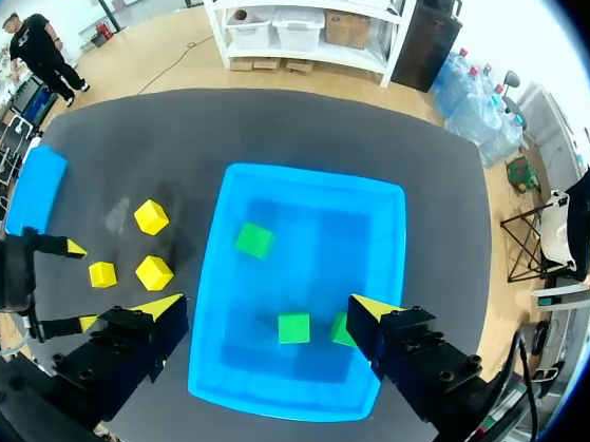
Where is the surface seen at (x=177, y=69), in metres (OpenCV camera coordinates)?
(-0.904, -1.228, 1.294)

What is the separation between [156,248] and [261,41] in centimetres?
140.2

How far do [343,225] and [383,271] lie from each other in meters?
0.074

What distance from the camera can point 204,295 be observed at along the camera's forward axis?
6.68 inches

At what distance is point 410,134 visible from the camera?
290mm

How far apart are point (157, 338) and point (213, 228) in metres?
0.129

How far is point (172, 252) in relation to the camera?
0.815 feet

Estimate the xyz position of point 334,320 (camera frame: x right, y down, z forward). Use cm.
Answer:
(4.4, 10.8, 22.5)

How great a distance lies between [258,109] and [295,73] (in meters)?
1.226

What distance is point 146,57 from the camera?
1.399m

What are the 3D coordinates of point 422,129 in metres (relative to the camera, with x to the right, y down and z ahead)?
(0.207, -0.145, 0.294)

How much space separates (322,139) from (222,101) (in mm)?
173

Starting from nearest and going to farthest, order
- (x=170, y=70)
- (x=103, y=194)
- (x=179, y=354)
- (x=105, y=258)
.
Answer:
1. (x=179, y=354)
2. (x=105, y=258)
3. (x=103, y=194)
4. (x=170, y=70)

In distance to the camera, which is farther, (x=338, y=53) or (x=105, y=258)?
(x=338, y=53)

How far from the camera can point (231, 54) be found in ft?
3.694

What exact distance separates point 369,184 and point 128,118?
439 mm

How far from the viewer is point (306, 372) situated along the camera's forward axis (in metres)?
0.210

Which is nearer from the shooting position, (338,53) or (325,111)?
(325,111)

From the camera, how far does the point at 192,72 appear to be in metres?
1.271

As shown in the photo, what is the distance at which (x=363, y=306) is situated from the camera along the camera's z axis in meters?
0.091

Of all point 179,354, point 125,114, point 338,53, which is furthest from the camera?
point 338,53

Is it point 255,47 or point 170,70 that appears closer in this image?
point 255,47

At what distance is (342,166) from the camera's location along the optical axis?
27.6cm
